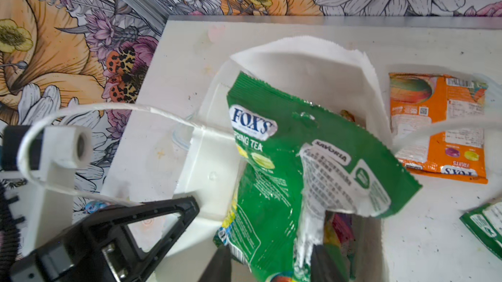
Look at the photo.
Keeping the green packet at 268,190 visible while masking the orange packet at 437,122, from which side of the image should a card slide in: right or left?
Right.
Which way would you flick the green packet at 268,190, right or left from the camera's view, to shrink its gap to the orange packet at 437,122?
Right.
